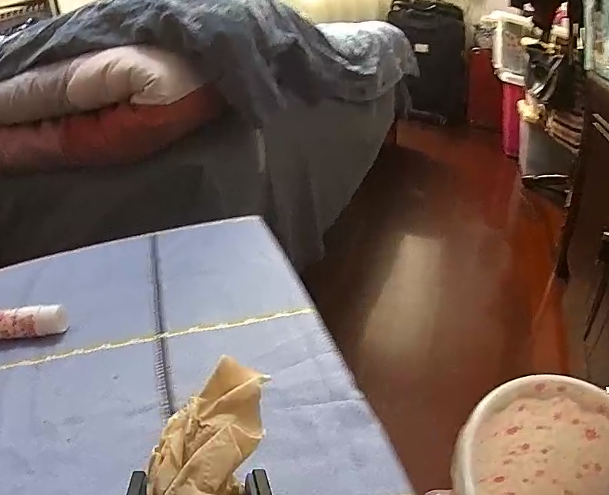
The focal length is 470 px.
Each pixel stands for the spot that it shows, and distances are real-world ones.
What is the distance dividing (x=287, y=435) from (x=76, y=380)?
0.477 feet

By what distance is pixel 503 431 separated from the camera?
406 millimetres

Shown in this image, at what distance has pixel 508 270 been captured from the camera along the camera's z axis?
138.2cm

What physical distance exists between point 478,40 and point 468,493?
279.7cm

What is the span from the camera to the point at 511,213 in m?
1.726

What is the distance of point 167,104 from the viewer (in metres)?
0.553

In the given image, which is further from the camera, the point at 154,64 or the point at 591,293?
the point at 591,293

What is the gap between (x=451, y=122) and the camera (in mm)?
2639

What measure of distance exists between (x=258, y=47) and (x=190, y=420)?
23.78 inches

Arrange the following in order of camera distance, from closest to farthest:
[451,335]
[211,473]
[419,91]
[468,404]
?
[211,473]
[468,404]
[451,335]
[419,91]

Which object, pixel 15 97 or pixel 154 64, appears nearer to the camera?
pixel 154 64

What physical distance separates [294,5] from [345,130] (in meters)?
2.114

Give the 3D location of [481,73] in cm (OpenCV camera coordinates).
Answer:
(104.3, -103.3, 244.9)

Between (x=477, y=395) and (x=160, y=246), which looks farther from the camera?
(x=477, y=395)

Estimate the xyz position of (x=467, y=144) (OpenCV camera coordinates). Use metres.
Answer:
(0.886, -0.583, 2.406)

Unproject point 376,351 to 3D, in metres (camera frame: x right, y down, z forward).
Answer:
(0.169, 0.229, 1.058)

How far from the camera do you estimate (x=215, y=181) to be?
620 mm

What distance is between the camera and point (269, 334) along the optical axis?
1.026 feet

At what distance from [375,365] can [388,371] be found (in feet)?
0.106

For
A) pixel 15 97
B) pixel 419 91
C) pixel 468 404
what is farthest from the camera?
pixel 419 91

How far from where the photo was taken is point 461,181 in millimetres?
1963

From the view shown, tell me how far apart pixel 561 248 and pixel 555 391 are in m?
1.070

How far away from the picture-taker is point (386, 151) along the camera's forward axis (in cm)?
222.0
